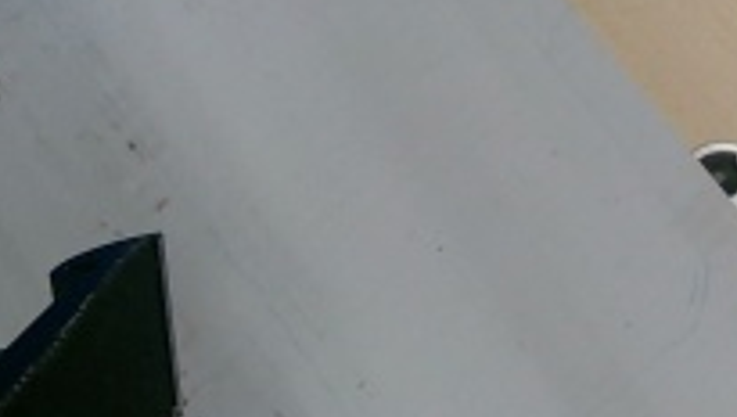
Prompt: Estimate how far from the lens the spot at pixel (278, 339) is. Tell me briefly.
Response: Around 0.358 metres.

Prompt: distance from camera to the spot at pixel (246, 206)? Tell me briefly.
Response: 0.369 metres or so.

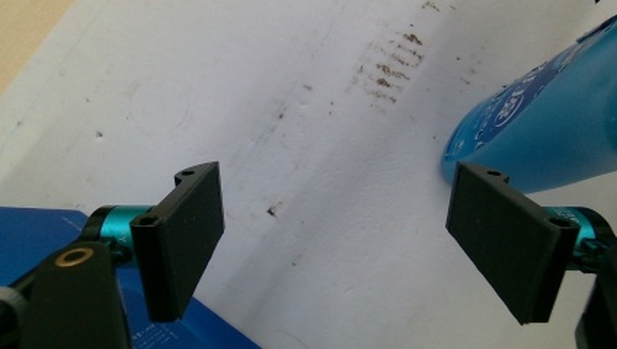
Prompt: Estimate how far from the lens the spot at pixel (146, 64) is. Tell me briefly.
Response: Around 0.264 metres.

Prompt: distance from camera to the spot at pixel (376, 111)? Tell me briefly.
Response: 0.252 metres or so.

